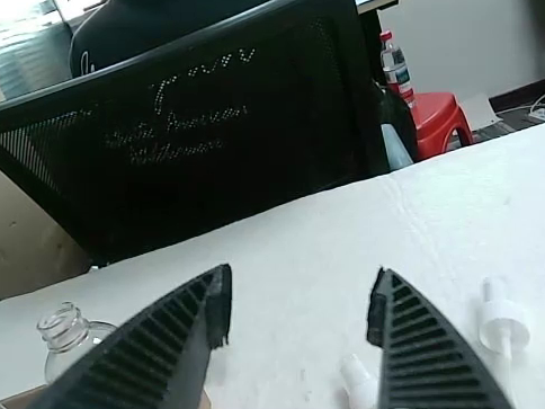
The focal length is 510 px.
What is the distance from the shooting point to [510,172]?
1.369 feet

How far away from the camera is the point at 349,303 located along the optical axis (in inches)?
13.55

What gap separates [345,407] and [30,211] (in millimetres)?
1450

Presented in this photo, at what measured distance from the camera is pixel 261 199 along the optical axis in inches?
26.31

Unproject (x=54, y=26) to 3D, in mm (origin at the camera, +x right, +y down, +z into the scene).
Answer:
(-958, -782, 2214)

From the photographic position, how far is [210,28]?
0.465 metres

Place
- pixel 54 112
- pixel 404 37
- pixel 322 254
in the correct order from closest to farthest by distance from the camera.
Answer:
pixel 322 254
pixel 54 112
pixel 404 37

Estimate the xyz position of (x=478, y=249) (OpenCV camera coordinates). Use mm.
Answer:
(140, 31, 351)

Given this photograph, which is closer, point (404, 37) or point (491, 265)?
point (491, 265)

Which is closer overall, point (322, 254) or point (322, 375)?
point (322, 375)

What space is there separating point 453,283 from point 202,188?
37.4 centimetres

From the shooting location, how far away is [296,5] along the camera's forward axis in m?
0.466

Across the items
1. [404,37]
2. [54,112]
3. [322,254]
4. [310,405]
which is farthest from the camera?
[404,37]

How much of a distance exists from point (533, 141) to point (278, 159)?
28.7 cm

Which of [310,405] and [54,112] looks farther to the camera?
[54,112]

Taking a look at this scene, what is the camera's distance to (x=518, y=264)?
1.069 ft

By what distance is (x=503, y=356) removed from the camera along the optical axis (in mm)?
269

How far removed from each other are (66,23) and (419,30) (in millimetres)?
1619

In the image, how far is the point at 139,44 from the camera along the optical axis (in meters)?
0.800

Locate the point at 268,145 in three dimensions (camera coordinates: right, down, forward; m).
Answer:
(-0.005, -0.071, 0.615)

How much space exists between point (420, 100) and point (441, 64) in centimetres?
89.0

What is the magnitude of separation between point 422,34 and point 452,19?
139 millimetres

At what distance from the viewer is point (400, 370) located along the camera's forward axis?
0.303 feet
